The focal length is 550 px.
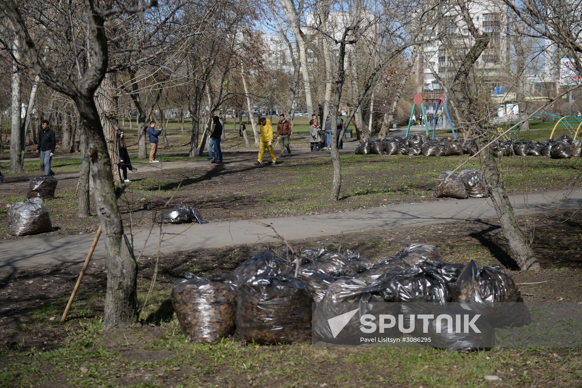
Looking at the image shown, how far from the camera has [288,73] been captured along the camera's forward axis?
47.5 metres

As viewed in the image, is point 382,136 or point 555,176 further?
point 382,136

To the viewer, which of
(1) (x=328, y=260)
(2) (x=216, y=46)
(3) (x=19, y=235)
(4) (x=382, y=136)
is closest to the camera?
(1) (x=328, y=260)

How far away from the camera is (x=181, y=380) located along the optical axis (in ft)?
14.0

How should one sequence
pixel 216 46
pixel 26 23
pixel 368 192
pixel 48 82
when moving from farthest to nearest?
pixel 216 46
pixel 368 192
pixel 26 23
pixel 48 82

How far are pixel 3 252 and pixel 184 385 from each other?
587 cm

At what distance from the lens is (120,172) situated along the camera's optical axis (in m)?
15.4

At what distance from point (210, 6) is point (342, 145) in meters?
22.4

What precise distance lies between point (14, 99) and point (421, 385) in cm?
2177

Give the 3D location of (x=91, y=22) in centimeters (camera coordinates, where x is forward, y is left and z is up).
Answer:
(466, 168, 144)

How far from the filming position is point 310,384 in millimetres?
4148

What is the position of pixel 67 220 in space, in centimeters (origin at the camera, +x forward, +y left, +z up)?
(1152, 465, -54)

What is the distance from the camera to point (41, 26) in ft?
41.1

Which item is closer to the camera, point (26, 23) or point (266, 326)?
point (266, 326)

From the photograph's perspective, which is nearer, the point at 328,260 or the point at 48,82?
the point at 48,82

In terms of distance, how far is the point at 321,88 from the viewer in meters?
39.3

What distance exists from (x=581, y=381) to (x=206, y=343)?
3.02m

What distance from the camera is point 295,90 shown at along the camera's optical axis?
3366 cm

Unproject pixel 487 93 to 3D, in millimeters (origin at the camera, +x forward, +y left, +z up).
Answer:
(7336, -2602, 1324)

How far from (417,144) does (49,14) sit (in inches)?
718

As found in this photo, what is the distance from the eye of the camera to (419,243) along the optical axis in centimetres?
744

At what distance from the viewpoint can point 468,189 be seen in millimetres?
13172

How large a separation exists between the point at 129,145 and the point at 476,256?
3759cm
